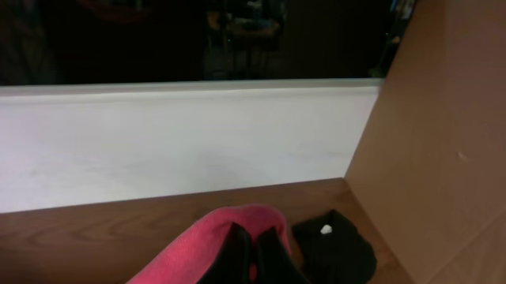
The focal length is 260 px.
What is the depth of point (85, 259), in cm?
66.4
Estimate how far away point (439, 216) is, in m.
0.594
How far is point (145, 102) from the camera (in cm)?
63.6
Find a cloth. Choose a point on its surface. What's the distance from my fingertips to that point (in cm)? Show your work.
Where the fingertips would meet: pixel (250, 234), depth ~ 9.5 cm
Cloth: pixel (337, 252), depth ~ 65.4 cm
Forward = object depth - fingertip depth = 65.4 - 9.5 = 55.9 cm
Right of the fingertips ~ 22.4 cm
Down from the fingertips ~ 25.3 cm
Total distance = sqrt(forward**2 + right**2 + down**2) = sqrt(55.9**2 + 22.4**2 + 25.3**2) = 65.3 cm
